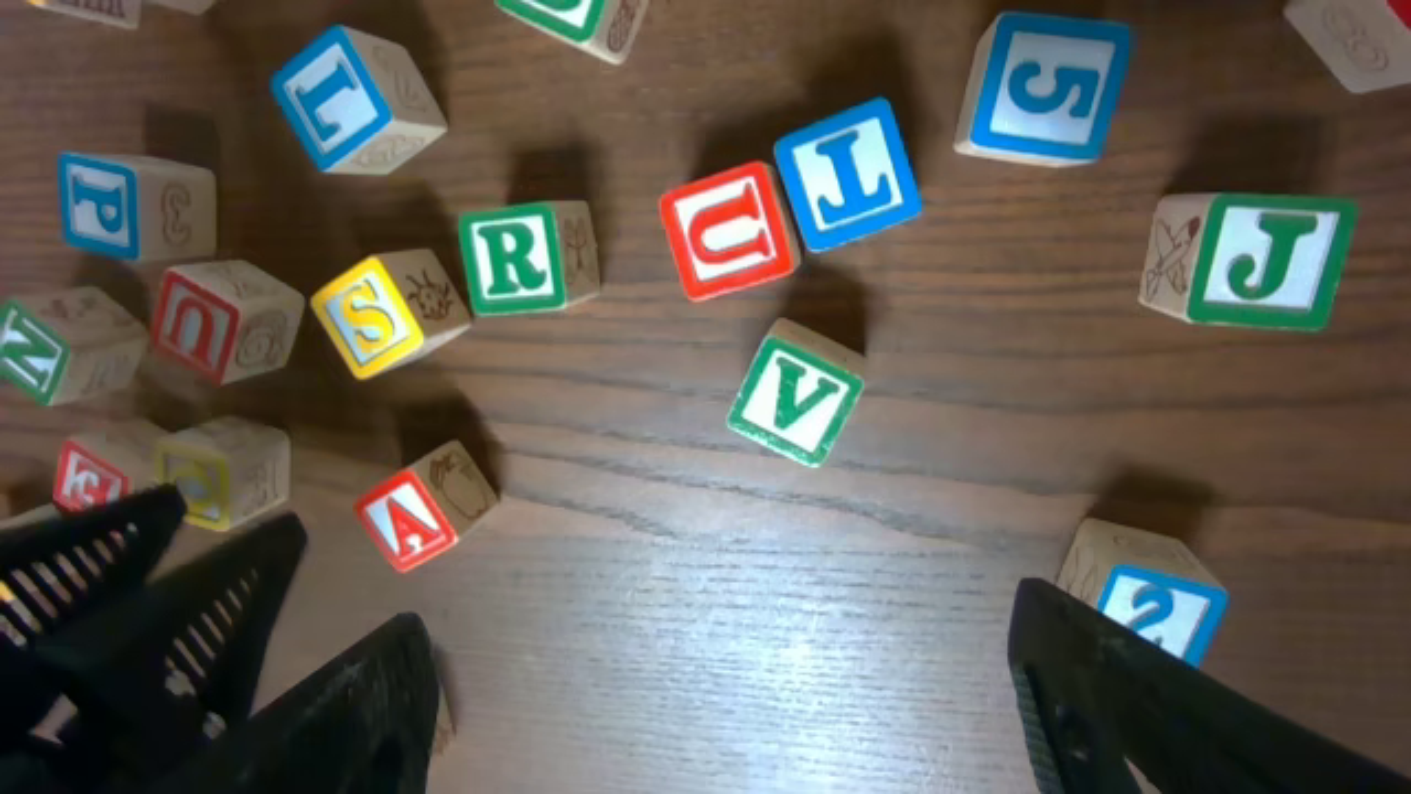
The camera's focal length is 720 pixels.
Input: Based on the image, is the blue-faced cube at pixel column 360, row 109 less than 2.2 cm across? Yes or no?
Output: no
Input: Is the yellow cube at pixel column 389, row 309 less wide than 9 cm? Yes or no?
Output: yes
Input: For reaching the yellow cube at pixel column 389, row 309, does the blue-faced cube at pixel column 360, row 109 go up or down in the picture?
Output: down
